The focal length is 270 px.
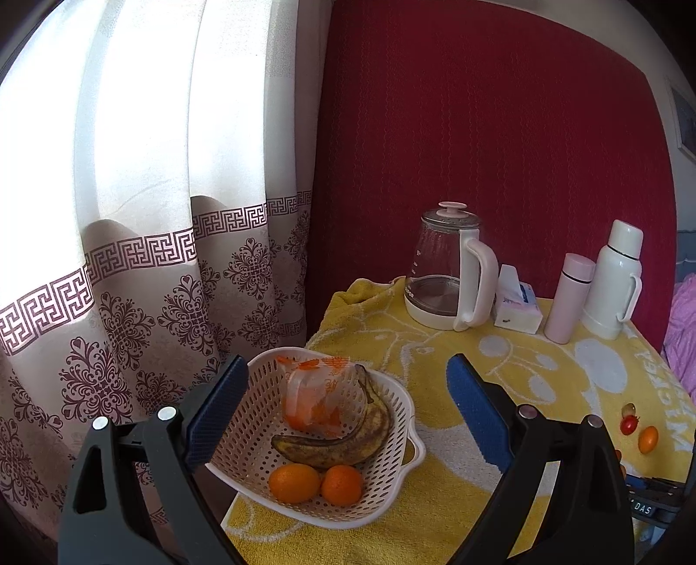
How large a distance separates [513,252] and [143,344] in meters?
1.041

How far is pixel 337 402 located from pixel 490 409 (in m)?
0.189

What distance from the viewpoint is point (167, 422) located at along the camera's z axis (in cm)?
6.1

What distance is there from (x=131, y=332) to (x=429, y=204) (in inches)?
34.97

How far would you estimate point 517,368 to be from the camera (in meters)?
0.323

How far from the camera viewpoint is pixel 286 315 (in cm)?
84.0

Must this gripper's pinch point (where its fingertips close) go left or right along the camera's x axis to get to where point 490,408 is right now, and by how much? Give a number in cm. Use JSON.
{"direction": "right", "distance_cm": 4.9}

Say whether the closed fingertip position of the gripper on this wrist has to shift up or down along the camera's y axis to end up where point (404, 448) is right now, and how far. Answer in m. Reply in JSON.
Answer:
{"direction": "down", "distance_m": 0.098}

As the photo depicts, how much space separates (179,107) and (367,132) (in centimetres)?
71.8

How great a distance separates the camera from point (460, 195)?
0.802 meters

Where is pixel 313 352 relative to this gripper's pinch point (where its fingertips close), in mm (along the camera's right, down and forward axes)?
(-33, 38, 147)

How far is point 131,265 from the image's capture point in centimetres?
32.0

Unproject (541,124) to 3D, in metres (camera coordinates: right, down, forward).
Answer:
(0.720, -0.585, 0.649)

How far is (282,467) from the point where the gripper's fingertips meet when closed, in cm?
14.4

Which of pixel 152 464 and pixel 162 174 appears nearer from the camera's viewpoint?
pixel 152 464

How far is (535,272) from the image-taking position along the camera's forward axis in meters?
0.766

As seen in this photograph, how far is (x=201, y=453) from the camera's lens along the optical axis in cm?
6.2

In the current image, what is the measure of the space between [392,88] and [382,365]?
946 millimetres

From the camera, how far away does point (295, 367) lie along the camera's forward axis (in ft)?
0.842

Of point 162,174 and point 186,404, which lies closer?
point 186,404

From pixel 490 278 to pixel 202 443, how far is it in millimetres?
374

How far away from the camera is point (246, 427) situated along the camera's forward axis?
0.738ft

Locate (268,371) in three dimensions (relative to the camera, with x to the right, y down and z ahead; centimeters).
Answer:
(-8.1, 9.2, 26.4)

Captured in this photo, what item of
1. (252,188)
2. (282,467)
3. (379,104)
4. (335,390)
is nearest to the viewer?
(282,467)

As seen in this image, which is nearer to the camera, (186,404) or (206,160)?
(186,404)

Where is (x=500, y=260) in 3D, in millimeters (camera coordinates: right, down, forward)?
(529, -80, 800)

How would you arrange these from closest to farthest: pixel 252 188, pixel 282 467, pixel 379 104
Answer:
pixel 282 467 < pixel 252 188 < pixel 379 104
